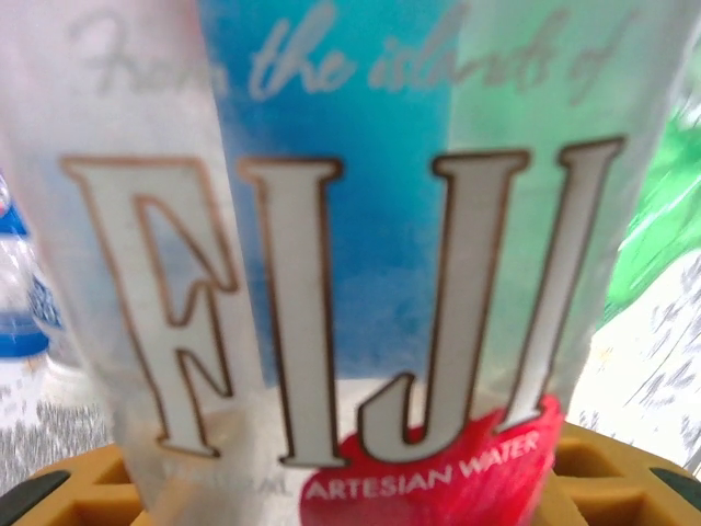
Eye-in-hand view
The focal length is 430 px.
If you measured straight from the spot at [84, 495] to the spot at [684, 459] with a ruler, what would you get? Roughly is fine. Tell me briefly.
Around 264 mm.
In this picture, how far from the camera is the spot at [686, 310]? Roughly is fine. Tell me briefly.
Somewhere near 214 mm.
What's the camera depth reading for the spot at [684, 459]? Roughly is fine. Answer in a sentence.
It's roughly 212 mm from the lens.
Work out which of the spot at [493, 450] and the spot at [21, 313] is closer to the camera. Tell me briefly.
Closer: the spot at [493, 450]
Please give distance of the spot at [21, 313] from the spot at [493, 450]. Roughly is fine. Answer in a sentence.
I get 265 mm.
